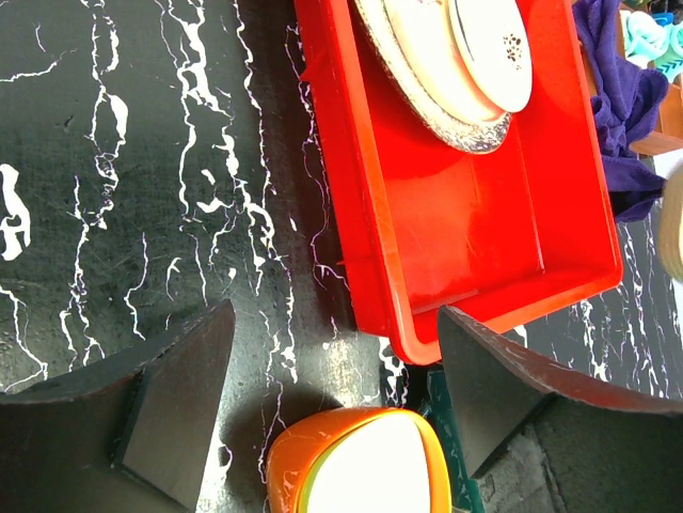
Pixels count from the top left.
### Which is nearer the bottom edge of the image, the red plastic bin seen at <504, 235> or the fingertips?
the fingertips

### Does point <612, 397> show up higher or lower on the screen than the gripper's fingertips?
lower

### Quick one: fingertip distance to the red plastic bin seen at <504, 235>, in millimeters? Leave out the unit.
336

